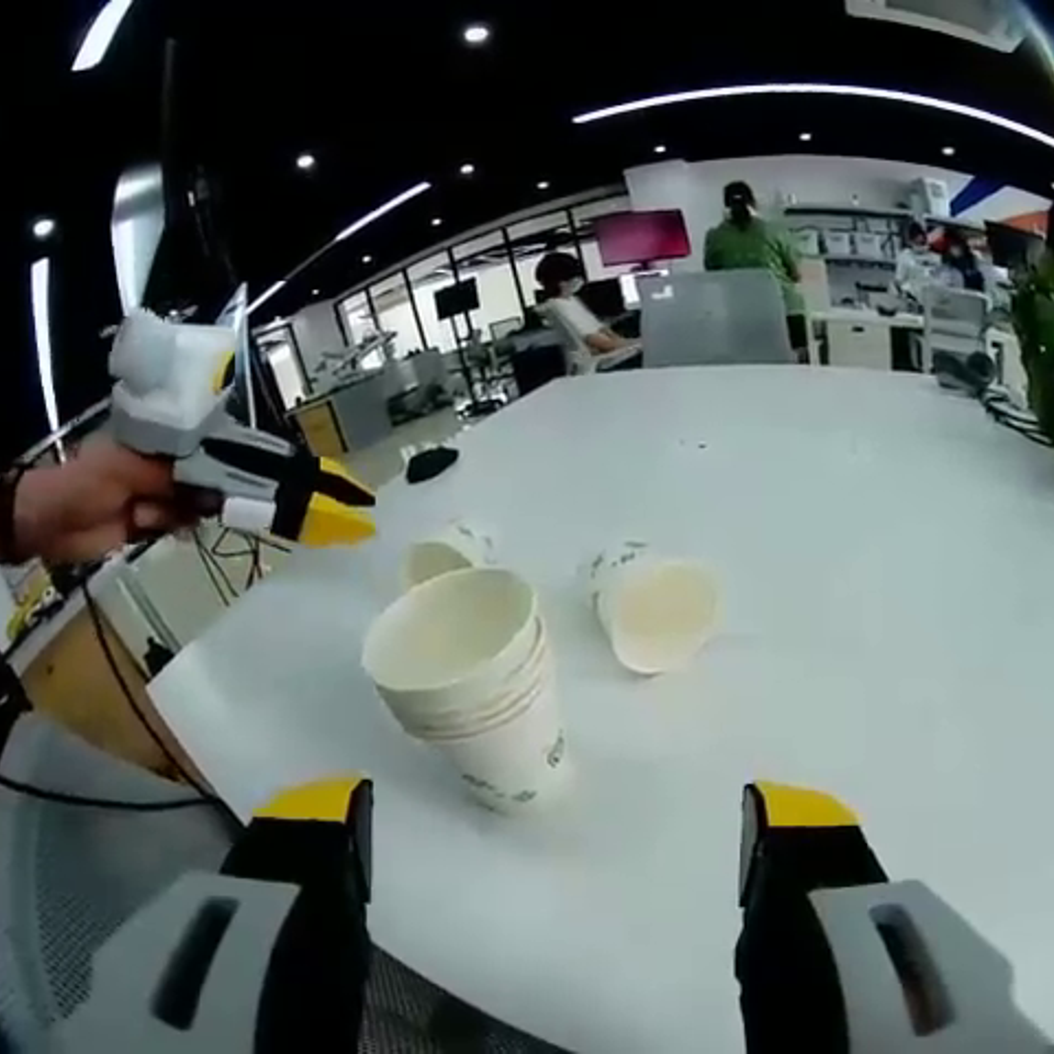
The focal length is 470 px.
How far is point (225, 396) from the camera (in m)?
0.216
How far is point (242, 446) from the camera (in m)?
0.245
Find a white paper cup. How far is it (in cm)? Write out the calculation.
Pixel: (460, 547)
Edge pixels: (403, 564), (489, 538)
Apparent size = sqrt((489 - 403)^2 + (564 - 538)^2) = 90 px
Real size ≈ 7.1 cm
Distance from the camera = focal length * real size / apparent size = 470 * 7.1 / 90 = 37.1 cm
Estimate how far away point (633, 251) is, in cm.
238.5
